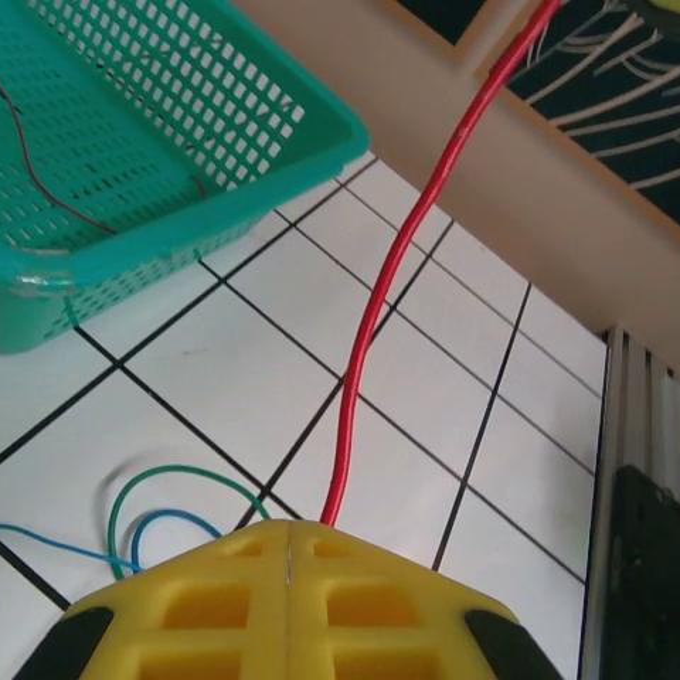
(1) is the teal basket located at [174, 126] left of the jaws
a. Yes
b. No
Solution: a. Yes
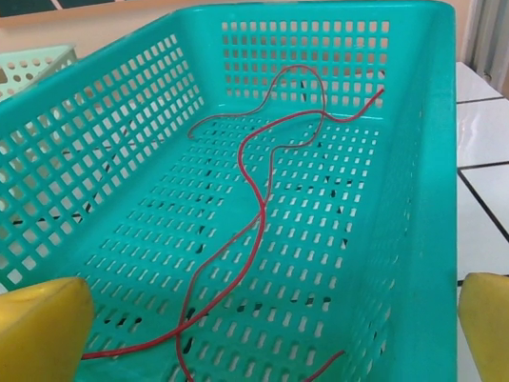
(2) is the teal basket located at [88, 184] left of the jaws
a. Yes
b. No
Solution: a. Yes
